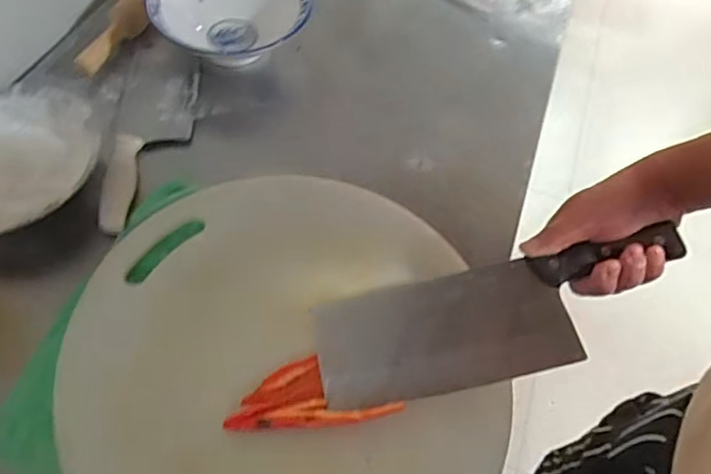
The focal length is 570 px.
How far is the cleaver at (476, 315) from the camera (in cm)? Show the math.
Edge pixels: (314, 341), (684, 255)
Actual size ≈ 31.4 cm
Size in the image = √((684 - 314)² + (341 - 255)²) = 380 px
Distance from the camera = focal length × actual size / size in the image = 570 × 31.4 / 380 = 47.1 cm
